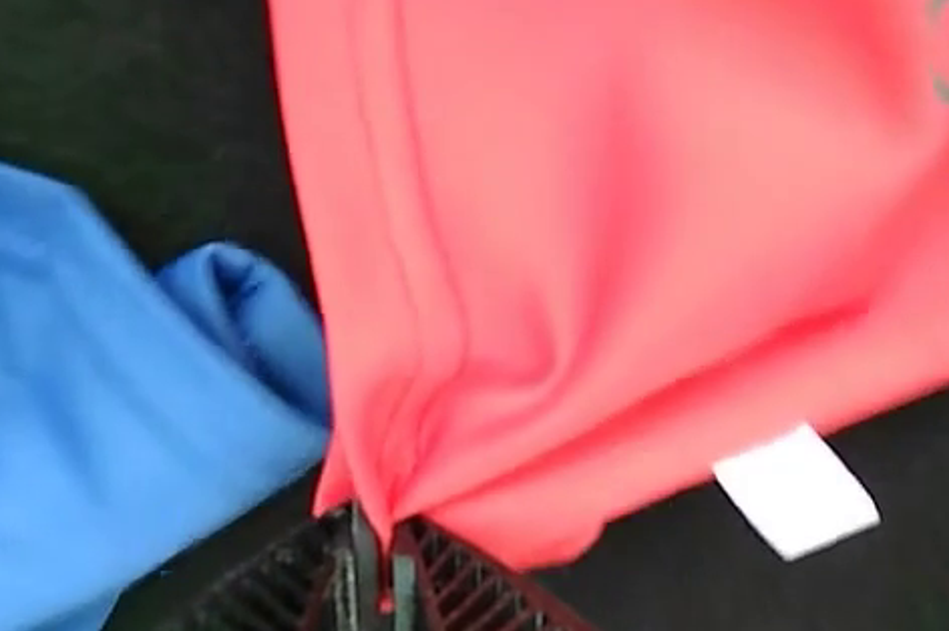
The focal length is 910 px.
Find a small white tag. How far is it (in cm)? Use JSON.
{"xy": [793, 489], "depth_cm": 17.8}
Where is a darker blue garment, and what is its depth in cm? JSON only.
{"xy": [61, 414], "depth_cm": 15.8}
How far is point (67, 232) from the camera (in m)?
0.149
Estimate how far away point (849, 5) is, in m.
0.134
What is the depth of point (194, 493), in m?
0.157
